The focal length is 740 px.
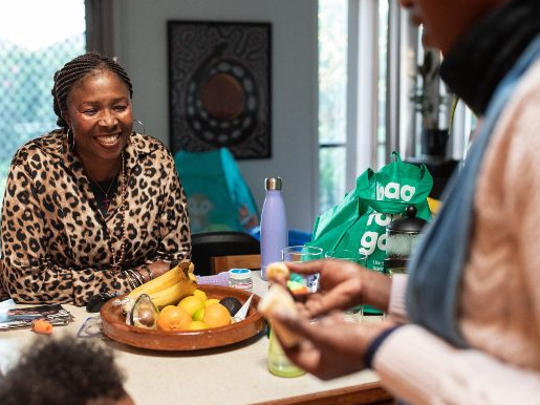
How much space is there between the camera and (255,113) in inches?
251

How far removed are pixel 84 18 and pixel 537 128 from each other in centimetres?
584

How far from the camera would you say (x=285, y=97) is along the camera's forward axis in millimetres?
6508

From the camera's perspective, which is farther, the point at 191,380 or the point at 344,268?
the point at 191,380

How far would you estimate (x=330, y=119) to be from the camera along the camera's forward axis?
7.05 m

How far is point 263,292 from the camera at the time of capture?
210cm

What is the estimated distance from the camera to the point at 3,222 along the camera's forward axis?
2.22 meters

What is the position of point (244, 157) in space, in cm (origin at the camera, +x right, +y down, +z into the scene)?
(-22, -38, 636)

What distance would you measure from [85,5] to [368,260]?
4.65 m

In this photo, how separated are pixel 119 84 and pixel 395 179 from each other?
3.13 ft

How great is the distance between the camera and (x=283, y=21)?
6415 millimetres

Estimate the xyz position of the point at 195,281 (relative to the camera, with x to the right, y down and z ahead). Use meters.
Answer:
(-0.20, 0.21, 1.94)

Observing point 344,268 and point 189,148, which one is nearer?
point 344,268

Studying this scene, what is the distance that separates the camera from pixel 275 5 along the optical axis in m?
6.37

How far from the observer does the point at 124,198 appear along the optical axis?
2.41 meters

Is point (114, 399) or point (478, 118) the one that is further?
point (114, 399)

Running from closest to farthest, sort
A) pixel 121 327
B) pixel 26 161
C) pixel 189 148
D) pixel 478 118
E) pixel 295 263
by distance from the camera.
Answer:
pixel 478 118, pixel 295 263, pixel 121 327, pixel 26 161, pixel 189 148

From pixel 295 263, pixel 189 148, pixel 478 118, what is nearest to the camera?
pixel 478 118

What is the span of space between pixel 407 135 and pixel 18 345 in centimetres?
576

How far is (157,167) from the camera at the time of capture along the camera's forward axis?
2.51 meters

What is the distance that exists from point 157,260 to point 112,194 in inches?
10.4

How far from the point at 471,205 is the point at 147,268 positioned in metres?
1.74

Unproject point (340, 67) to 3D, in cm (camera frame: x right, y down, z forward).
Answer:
(65, -125, 697)
